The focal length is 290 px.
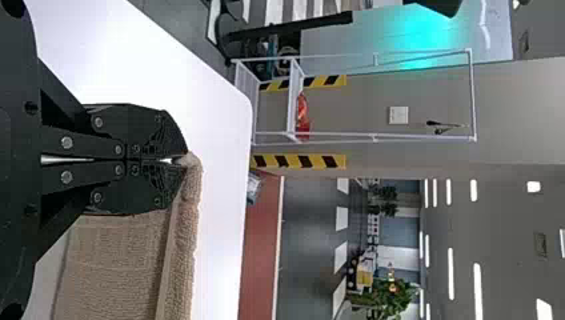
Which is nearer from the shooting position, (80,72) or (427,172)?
(80,72)

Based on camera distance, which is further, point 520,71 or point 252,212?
point 252,212

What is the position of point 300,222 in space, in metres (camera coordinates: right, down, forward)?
(0.240, 0.850, 3.888)

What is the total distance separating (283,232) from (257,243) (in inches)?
27.35

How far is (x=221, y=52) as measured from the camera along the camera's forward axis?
1972 millimetres

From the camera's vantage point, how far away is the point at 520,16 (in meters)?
3.64

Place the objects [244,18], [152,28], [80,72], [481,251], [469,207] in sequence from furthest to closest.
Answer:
[469,207], [481,251], [244,18], [152,28], [80,72]

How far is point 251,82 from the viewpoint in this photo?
2.27 m

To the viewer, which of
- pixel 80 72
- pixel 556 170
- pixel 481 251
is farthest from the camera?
pixel 481 251

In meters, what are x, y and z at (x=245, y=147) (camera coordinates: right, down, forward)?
(-0.078, -0.024, 0.615)

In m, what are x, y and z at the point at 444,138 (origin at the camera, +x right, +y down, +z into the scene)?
(0.959, -0.124, 1.702)

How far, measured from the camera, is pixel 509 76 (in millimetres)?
1810

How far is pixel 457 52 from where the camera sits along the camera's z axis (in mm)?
1757

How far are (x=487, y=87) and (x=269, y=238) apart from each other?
2.17m

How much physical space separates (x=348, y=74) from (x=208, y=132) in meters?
1.91

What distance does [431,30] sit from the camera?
2.06m

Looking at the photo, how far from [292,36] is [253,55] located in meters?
0.37

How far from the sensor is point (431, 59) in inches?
78.80

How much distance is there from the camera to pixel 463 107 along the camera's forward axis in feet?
6.15

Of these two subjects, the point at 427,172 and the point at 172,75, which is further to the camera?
the point at 427,172

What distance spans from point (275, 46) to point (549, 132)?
2.00 m

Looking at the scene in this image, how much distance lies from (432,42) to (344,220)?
604.5 centimetres

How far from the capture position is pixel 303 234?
402.2 cm
